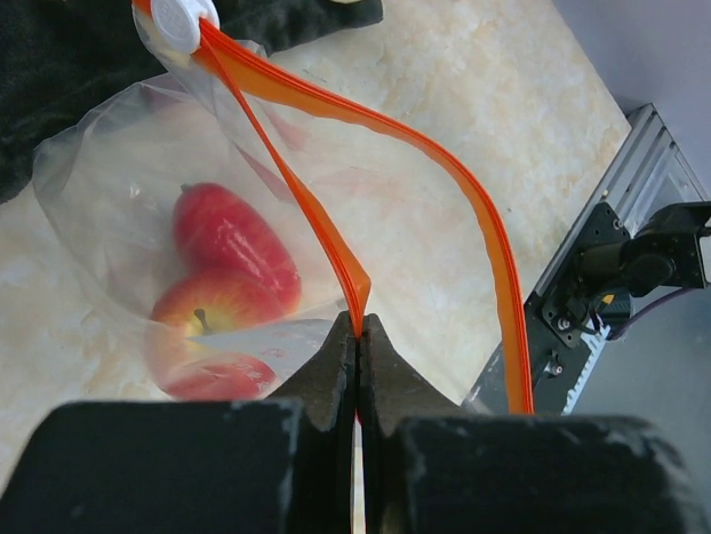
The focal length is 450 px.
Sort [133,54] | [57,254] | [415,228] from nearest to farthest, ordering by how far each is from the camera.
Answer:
[133,54] → [57,254] → [415,228]

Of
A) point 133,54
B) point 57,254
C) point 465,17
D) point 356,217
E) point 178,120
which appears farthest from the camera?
point 465,17

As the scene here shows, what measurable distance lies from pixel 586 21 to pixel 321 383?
0.71m

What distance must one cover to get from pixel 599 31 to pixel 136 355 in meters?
0.70

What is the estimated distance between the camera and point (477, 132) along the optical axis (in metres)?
0.50

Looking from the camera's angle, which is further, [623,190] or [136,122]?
[623,190]

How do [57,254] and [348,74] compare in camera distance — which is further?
[348,74]

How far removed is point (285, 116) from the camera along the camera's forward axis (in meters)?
0.39

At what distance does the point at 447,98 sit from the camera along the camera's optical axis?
1.586ft

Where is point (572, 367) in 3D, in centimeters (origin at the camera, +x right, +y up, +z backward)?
(25.6, -11.9, -52.2)

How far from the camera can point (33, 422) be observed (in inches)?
11.44

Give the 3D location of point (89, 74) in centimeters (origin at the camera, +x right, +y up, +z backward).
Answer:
(-14.9, 10.8, -24.9)

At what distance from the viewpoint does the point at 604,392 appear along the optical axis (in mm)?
548

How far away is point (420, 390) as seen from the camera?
8.5cm

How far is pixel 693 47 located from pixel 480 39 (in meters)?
0.31

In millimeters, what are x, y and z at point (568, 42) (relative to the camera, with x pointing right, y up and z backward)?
(286, 300, -592)

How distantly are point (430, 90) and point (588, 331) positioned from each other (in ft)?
1.05

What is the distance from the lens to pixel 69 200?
30.4cm

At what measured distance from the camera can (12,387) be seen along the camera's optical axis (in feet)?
0.94

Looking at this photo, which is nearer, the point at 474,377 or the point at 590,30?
the point at 474,377

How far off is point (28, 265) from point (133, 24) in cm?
17.3

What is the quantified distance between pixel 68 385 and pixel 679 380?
0.74 metres

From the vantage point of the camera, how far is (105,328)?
315 mm
